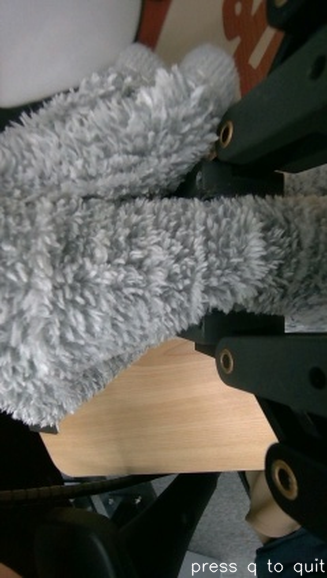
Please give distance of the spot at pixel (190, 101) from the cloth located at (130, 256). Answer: Roughly 4.1 cm.
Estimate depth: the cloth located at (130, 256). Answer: Roughly 6.9 cm.
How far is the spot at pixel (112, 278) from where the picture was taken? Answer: Roughly 6.8 cm.
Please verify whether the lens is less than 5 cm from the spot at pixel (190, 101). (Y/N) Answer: N.
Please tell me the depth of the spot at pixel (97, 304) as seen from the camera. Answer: Roughly 6.8 cm.
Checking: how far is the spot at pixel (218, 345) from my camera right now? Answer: Roughly 7.6 cm.
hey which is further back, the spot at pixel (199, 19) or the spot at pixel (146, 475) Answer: The spot at pixel (146, 475).
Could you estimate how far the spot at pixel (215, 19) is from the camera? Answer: Roughly 19.4 cm.
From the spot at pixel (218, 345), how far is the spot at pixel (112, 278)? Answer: Roughly 3.2 cm.
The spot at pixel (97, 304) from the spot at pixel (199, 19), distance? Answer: Roughly 22.8 cm.
